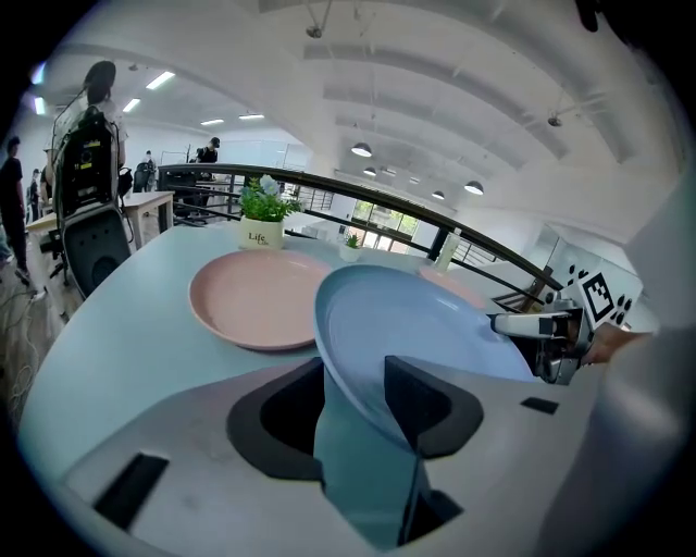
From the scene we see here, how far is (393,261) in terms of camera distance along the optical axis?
0.628m

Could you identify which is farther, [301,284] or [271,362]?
[301,284]

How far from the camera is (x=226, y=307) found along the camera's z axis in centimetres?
19.2

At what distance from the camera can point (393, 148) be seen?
184.27 inches

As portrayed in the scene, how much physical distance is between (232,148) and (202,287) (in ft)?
22.044

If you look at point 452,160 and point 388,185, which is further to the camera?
point 388,185

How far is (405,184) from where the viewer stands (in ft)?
19.378

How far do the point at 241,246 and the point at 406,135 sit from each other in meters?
5.732

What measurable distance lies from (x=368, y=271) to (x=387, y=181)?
23.570 ft

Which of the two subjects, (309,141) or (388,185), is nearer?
(309,141)

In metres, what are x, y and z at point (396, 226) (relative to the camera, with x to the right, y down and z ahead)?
(2.022, -2.290, 7.063)

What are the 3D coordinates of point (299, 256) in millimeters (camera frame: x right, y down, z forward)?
(-114, -47, 349)

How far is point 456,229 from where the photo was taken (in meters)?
0.669

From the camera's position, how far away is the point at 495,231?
3.797 meters

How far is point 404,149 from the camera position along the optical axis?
14.995 ft

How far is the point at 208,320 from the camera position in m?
0.154

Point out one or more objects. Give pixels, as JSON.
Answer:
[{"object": "blue plate", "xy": [402, 325]}]

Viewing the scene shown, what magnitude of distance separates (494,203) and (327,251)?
19.758 feet
